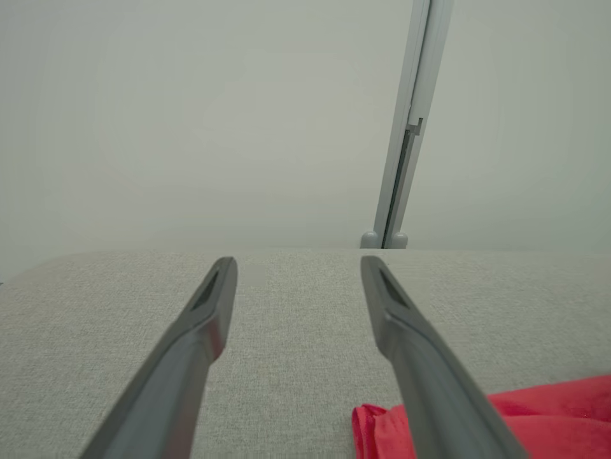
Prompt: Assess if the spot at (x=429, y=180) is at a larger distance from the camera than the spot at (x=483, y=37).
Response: Yes.

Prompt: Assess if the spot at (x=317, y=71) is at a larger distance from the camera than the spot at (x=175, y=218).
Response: No.

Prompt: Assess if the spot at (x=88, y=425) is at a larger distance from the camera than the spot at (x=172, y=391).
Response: Yes.

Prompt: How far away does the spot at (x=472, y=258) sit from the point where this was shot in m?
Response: 0.431 m.

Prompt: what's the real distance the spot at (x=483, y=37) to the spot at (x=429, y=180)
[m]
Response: 0.289 m.

